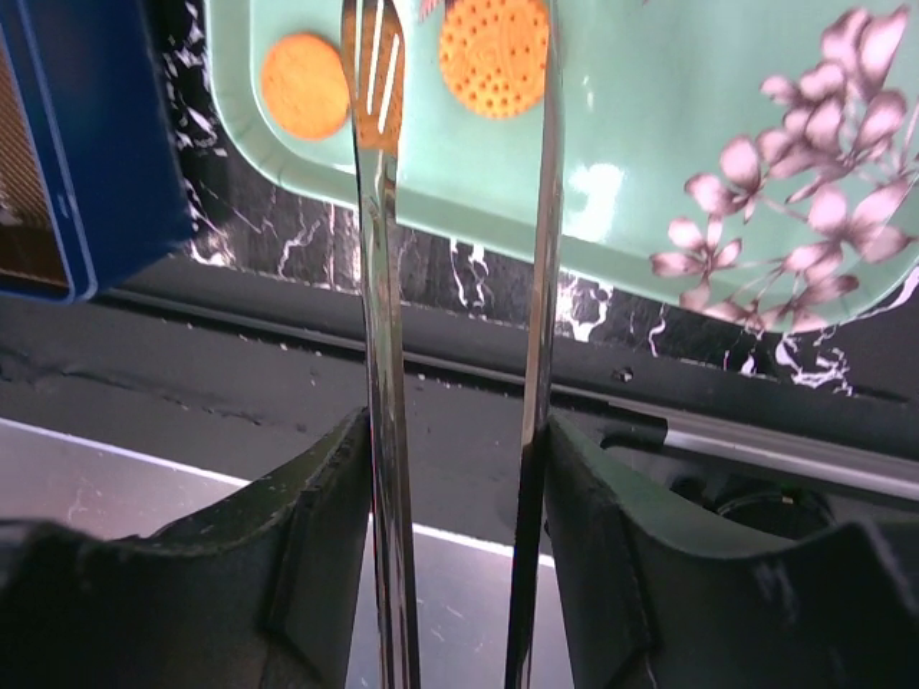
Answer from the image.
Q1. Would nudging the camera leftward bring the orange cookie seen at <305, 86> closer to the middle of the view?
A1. yes

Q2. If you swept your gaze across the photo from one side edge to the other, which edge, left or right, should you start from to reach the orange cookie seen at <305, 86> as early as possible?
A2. left

